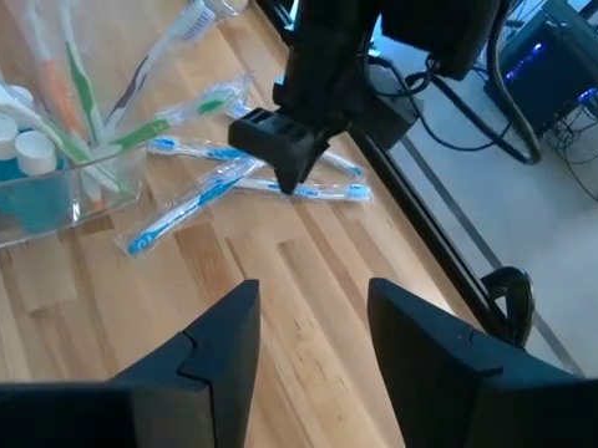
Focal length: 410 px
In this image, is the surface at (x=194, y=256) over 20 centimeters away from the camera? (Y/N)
Y
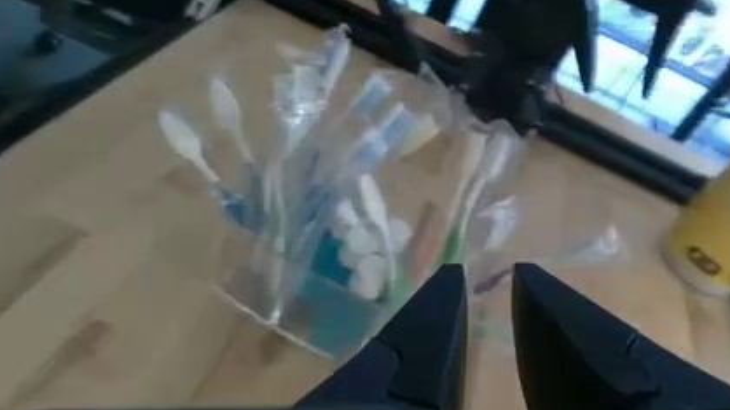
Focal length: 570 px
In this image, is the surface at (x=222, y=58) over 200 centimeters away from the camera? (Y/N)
N
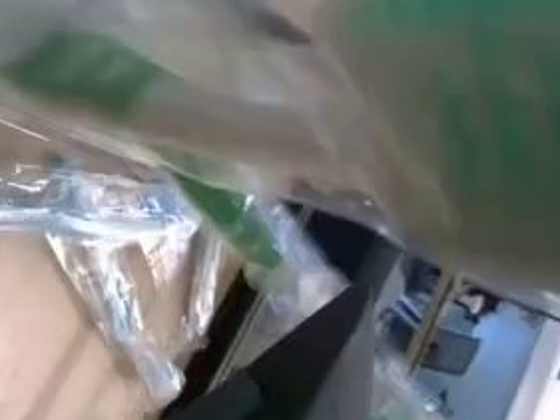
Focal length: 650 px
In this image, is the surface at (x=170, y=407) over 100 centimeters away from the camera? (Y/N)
N
